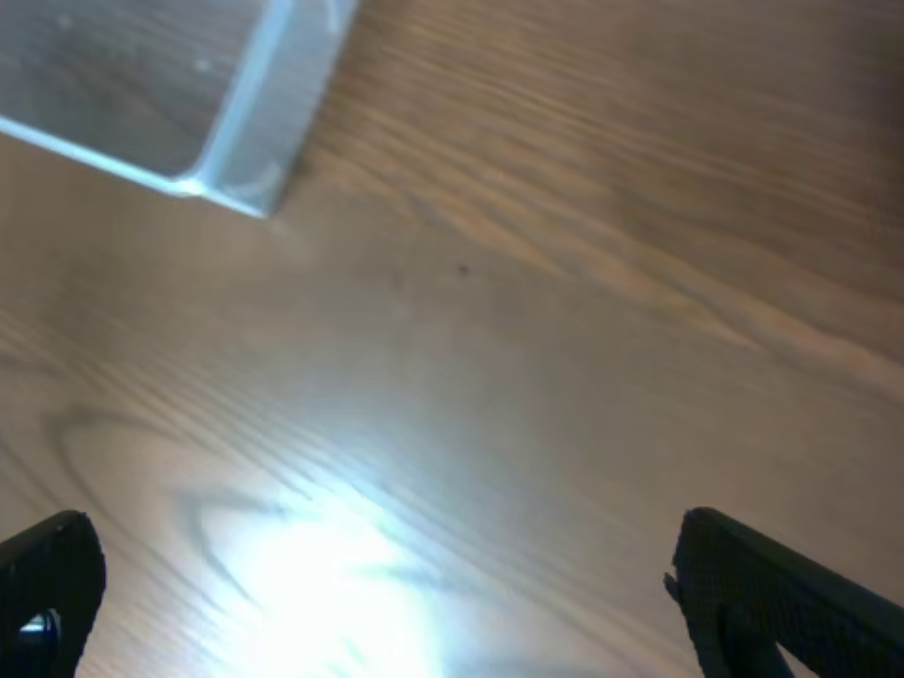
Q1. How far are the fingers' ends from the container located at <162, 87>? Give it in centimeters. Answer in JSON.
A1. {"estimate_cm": 39.3}

